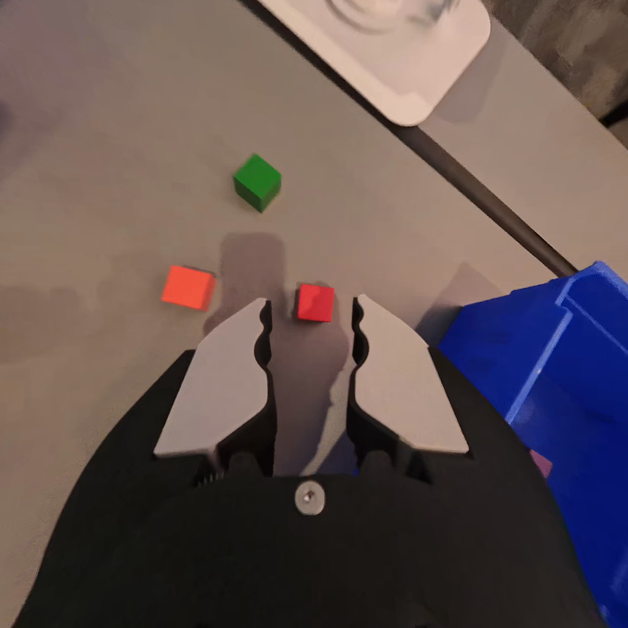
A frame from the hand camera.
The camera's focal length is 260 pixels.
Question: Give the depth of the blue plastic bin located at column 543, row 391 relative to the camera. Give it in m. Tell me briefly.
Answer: Its depth is about 0.250 meters.

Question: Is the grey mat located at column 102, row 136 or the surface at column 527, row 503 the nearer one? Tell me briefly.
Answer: That's the surface at column 527, row 503.

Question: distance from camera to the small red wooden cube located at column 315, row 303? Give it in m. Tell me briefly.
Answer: Looks like 0.191 meters.

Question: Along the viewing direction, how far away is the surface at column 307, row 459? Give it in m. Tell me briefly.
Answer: 0.209 meters.

